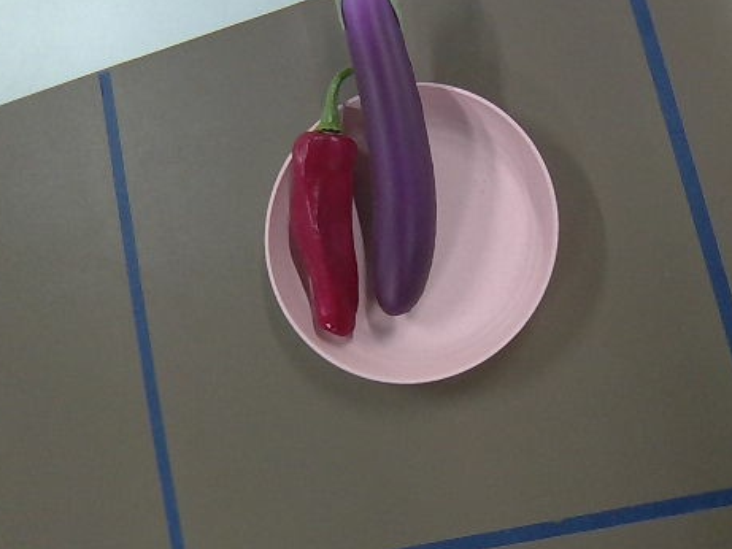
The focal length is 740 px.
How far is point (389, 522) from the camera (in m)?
0.492
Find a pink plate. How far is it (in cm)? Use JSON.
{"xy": [496, 248], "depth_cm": 49.3}
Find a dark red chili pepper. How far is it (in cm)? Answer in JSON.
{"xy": [323, 151], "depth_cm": 48.2}
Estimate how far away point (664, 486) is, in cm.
45.6
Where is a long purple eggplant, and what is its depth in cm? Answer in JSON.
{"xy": [404, 214], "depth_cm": 46.2}
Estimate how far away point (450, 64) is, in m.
0.516
